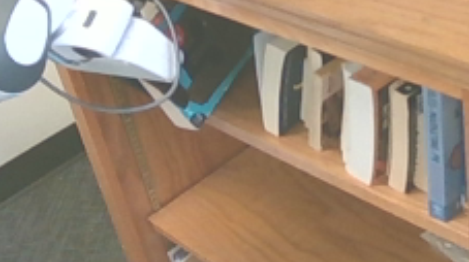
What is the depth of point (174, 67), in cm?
87.7
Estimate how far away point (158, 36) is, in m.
0.86
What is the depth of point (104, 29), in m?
0.83
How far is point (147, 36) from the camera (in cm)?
85.3
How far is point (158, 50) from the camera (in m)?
0.86
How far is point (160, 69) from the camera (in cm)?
86.4
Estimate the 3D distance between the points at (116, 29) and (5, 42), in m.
0.12
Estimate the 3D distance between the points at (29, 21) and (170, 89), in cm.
24.6
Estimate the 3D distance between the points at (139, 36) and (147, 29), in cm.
1.1
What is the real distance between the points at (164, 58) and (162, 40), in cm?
2.0
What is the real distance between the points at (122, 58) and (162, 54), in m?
0.04
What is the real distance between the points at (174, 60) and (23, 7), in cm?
17.5
